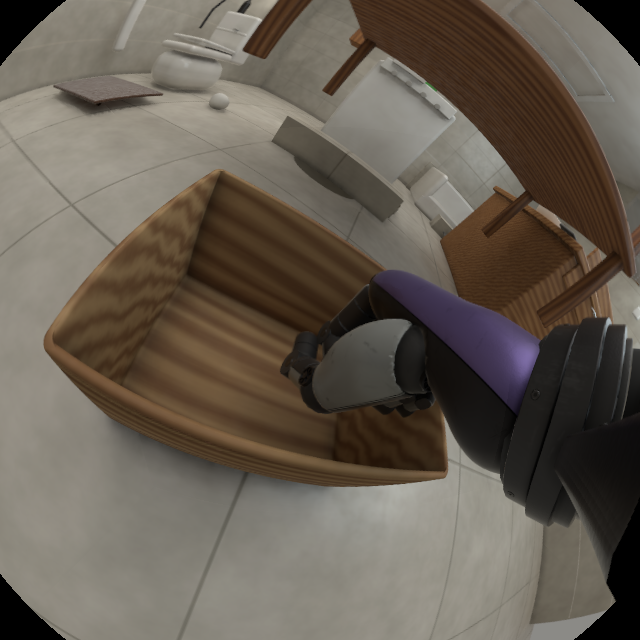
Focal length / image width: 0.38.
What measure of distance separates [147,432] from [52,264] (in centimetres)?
35.8

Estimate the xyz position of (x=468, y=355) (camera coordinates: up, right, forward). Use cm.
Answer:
(-1.4, 6.1, 8.7)

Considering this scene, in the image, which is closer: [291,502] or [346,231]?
[291,502]

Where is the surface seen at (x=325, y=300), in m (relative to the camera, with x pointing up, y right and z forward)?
(0.032, 0.009, 0.406)

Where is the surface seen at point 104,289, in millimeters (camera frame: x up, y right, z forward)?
(22, -156, 129)

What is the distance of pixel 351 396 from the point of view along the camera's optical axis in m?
0.145

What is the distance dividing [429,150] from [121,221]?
349.8cm

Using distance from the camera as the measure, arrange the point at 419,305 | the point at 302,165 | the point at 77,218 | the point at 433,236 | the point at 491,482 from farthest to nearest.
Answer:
1. the point at 433,236
2. the point at 302,165
3. the point at 491,482
4. the point at 77,218
5. the point at 419,305

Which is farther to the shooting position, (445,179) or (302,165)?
(445,179)

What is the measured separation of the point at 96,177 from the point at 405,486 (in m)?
1.024

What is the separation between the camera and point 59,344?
8.8 centimetres

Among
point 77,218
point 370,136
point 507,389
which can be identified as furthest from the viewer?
point 370,136

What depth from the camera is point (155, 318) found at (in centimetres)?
31.1

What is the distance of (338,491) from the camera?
349 mm

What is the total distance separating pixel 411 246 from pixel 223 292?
3.843ft

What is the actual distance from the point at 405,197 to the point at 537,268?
1.741 meters

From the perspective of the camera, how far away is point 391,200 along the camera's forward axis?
1108 mm

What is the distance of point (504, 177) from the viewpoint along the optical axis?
233.6 cm

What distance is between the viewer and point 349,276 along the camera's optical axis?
14.29 inches

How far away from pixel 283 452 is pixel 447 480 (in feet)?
2.055

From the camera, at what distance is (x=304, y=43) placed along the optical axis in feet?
5.820

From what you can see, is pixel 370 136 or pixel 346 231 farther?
pixel 370 136

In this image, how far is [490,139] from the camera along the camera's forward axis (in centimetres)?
80.2
